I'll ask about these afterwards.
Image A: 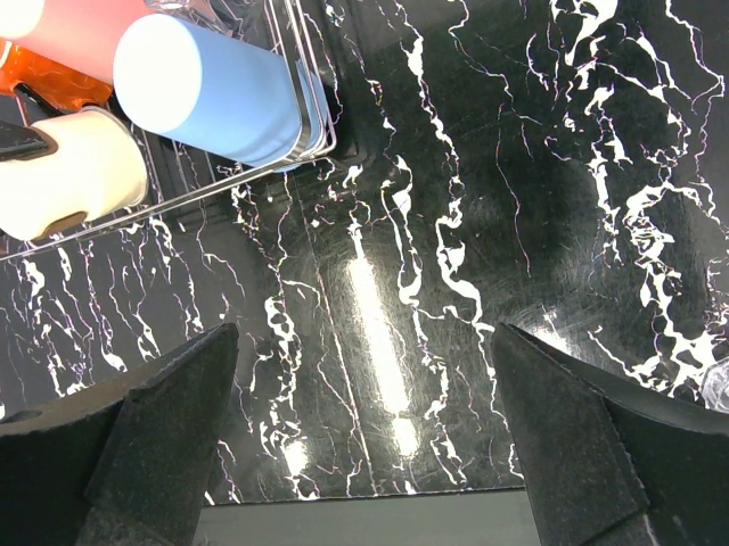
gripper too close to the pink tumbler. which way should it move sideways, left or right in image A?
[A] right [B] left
A
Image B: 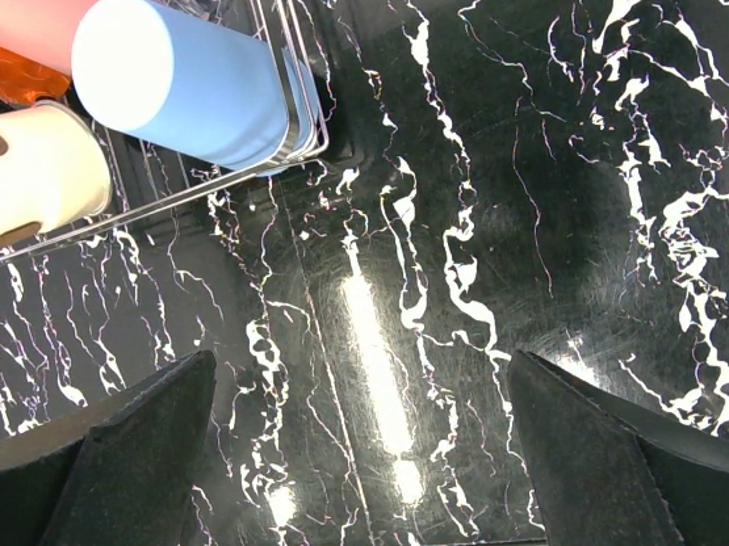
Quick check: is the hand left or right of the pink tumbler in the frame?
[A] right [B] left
A
